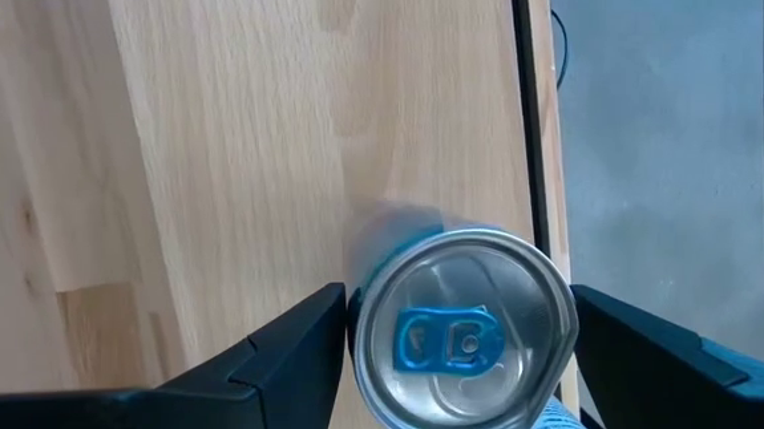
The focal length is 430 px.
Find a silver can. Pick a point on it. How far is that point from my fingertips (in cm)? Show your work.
Where the fingertips would meet: pixel (469, 301), depth ≈ 10.9 cm
Silver can: pixel (464, 328), depth ≈ 9.6 cm
Ahead = object depth − fingertip depth = 9.6 − 10.9 = -1.3 cm
Right of the fingertips ≈ -0.2 cm
Down from the fingertips ≈ 0.4 cm
Straight-line distance = √(ahead² + right² + down²) = √((-1.3)² + (-0.2)² + 0.4²) = 1.4 cm
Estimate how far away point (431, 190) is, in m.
0.23
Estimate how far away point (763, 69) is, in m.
1.35
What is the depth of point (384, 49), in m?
0.22
